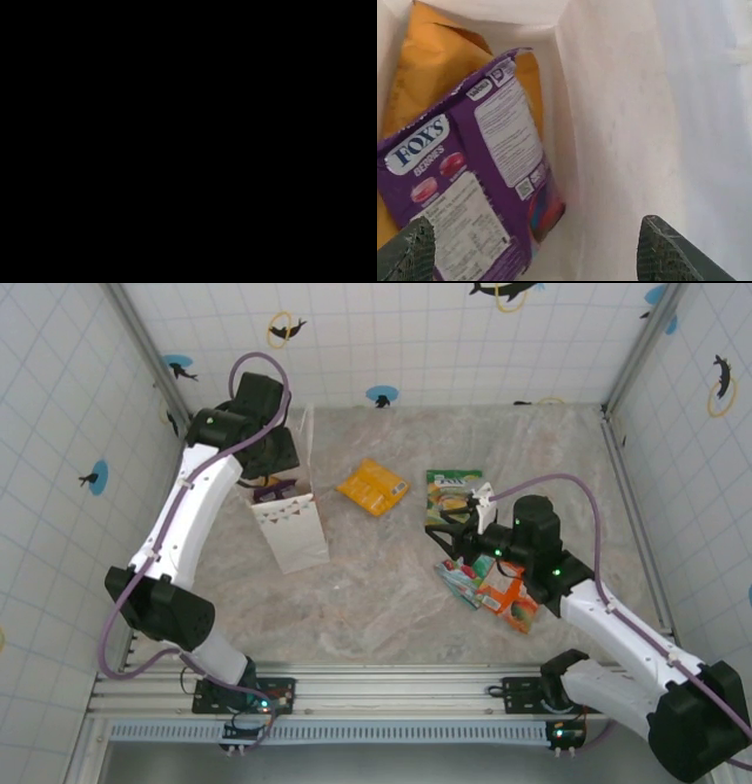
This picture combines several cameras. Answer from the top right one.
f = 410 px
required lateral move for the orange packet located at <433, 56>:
left
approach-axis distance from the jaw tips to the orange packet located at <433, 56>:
0.165 m
